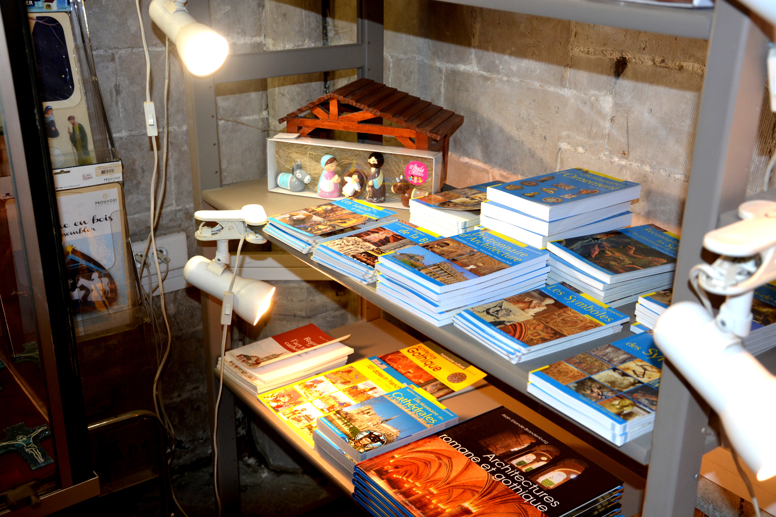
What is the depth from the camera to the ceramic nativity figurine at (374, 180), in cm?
159.7
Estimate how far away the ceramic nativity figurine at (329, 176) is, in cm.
162.7
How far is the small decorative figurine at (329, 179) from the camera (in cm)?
162.7
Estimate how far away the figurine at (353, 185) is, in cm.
161.8
